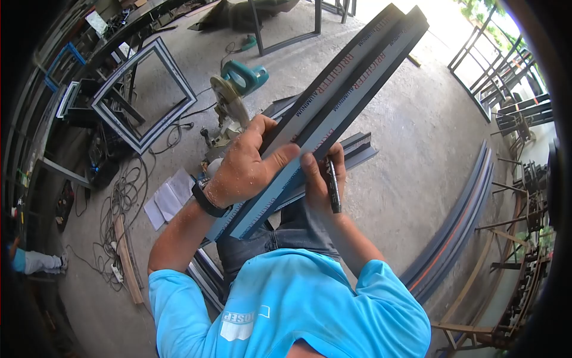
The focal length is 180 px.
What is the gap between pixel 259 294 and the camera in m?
0.287

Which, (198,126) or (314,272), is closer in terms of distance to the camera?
(314,272)

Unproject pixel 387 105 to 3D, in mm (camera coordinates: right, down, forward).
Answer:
(754, -557, 1061)

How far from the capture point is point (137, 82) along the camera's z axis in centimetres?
117.8

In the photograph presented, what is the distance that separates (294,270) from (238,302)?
0.150 meters

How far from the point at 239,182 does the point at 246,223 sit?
0.434 ft

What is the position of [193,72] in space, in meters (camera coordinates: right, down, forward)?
(-0.737, -0.932, 1.203)

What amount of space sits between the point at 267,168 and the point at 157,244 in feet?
0.753

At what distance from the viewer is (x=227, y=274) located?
0.481m

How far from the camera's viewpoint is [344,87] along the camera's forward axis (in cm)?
22.1

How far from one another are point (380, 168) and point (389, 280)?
2.660 ft

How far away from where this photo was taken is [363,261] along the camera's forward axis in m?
0.336

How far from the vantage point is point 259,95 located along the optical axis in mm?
1104

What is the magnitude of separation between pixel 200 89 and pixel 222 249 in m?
1.161

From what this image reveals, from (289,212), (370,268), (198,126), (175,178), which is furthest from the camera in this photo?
(198,126)

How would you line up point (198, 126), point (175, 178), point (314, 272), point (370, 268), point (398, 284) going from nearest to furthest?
1. point (398, 284)
2. point (370, 268)
3. point (314, 272)
4. point (175, 178)
5. point (198, 126)

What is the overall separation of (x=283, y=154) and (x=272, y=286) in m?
0.245

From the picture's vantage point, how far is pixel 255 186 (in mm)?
234

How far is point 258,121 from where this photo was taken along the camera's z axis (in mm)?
242

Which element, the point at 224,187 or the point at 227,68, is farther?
the point at 227,68

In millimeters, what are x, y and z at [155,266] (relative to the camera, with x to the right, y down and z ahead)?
(-221, 144, 241)

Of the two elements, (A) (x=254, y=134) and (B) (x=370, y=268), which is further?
(B) (x=370, y=268)

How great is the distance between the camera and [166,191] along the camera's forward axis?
896mm
